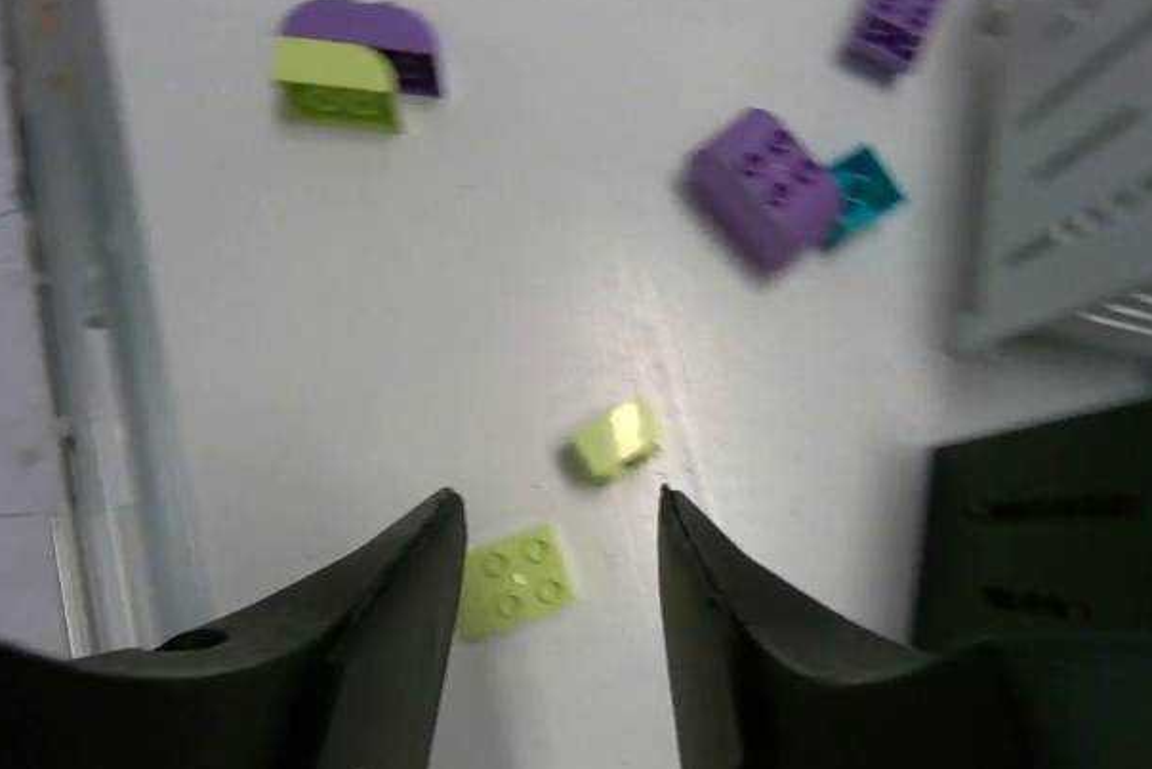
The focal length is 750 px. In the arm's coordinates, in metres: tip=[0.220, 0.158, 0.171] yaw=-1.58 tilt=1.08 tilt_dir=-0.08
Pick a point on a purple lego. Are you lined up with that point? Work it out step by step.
Purple lego: at (754, 176)
Where the gripper would land if lowered vertically: (531, 536)
Gap right in the picture ≈ 0.084 m
Gap up in the picture ≈ 0.142 m
Picture right, in the arm's axes = (cos(yaw), sin(yaw)) = (cos(-1.58), sin(-1.58)) = (-0.009, -1.000)
Picture up, in the arm's axes = (-sin(yaw), cos(yaw)) = (1.000, -0.009)
Move = gap right × picture right + gap up × picture up = 0.084 × (-0.009, -1.000) + 0.142 × (1.000, -0.009) = (0.141, -0.085) m
New position = tip + move = (0.220, 0.158) + (0.141, -0.085) = (0.361, 0.073) m
Distance to move = √(0.141² + (-0.085)²) = 0.165 m
Lined up (within 0.02 m)? 0.165 ≥ 0.02, so no
